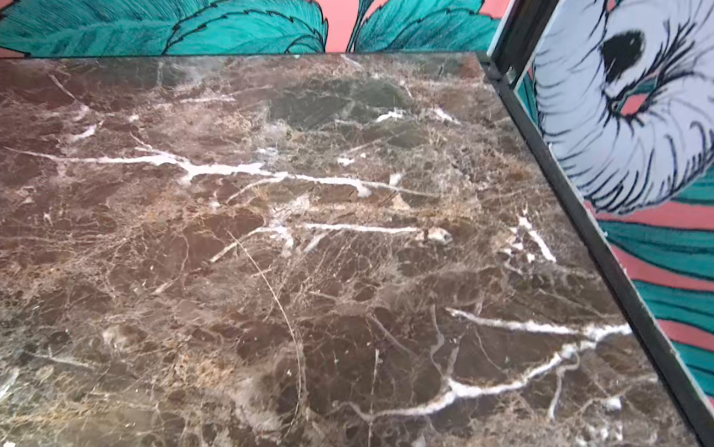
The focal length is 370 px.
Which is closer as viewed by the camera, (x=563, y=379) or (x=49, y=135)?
(x=563, y=379)

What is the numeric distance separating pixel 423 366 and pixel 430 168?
156mm

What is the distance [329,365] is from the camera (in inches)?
8.07

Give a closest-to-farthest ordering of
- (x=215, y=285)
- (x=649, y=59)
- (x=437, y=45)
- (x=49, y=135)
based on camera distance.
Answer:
(x=215, y=285) → (x=49, y=135) → (x=649, y=59) → (x=437, y=45)

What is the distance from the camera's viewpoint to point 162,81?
13.22 inches

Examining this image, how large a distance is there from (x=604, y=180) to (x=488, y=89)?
0.13 m

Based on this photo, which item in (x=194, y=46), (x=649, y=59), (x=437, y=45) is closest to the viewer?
(x=649, y=59)

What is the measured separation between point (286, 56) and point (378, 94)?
10.2 centimetres

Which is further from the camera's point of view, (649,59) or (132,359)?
(649,59)

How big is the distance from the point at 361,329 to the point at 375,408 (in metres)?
0.04

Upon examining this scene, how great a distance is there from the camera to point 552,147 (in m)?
0.43

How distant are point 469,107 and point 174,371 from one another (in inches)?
12.66

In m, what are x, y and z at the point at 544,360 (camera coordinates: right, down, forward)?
(0.111, 0.078, 0.227)

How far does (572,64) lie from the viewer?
1.340 feet

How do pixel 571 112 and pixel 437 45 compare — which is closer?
pixel 571 112

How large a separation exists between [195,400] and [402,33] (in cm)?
40.6

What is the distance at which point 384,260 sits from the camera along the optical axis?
0.25 meters

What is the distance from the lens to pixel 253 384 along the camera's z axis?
19.1 cm

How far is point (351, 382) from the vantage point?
0.20m

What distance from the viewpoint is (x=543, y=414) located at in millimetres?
208

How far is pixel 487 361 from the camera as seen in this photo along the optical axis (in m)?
0.22

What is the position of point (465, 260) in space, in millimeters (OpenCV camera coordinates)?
(73, 26, 264)

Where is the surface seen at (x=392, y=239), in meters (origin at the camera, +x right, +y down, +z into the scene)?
(0.023, 0.012, 0.265)
